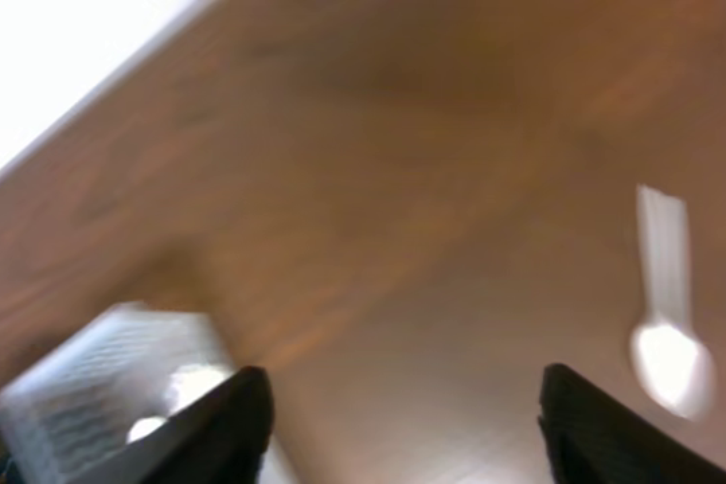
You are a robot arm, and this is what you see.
The white spoon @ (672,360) sits 12.9 in from the gripper's fingertips.
